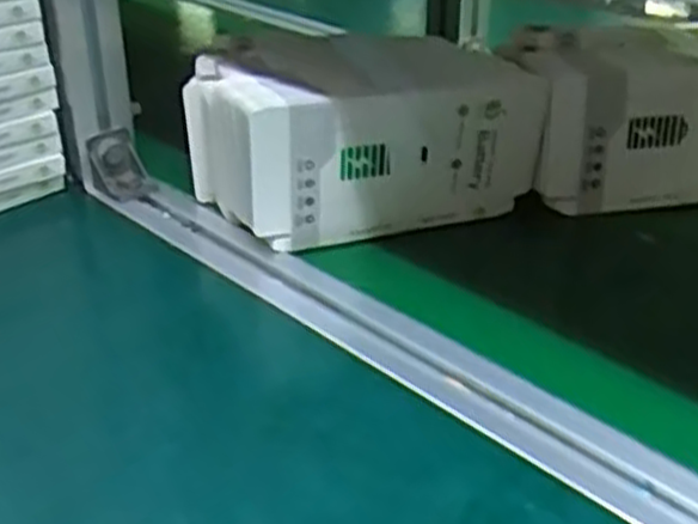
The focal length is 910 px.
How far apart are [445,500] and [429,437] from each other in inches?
1.55

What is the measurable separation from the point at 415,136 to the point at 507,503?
226 mm

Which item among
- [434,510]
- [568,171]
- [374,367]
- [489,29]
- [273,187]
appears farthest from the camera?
[489,29]

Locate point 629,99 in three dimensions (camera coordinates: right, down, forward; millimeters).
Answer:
(164, -95, 525)

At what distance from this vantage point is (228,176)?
545 millimetres

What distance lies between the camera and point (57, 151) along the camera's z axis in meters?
0.571

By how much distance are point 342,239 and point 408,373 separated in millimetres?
123

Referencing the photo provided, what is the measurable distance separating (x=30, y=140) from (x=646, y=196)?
37.7 centimetres

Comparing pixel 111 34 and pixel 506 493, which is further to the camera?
pixel 111 34

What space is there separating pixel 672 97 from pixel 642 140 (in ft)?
0.098

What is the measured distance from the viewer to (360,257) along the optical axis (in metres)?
0.511

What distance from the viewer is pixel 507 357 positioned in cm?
46.3

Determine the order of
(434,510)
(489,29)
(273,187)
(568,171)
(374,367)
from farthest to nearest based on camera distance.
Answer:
(489,29) > (568,171) > (273,187) > (374,367) > (434,510)

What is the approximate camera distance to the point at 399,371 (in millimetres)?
423

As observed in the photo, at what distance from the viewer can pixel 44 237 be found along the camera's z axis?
590 millimetres

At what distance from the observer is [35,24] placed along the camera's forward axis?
1.774 feet

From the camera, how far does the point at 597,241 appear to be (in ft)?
1.845

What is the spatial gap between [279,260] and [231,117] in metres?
0.086

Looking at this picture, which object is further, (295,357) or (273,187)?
(273,187)

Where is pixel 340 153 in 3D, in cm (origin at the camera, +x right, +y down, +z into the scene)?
(-0.5, -5.8, 48.7)

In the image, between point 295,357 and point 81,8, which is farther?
point 81,8

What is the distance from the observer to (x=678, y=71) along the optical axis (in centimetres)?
52.6

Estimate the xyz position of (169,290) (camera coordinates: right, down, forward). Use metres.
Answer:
(-0.099, 0.015, 0.507)
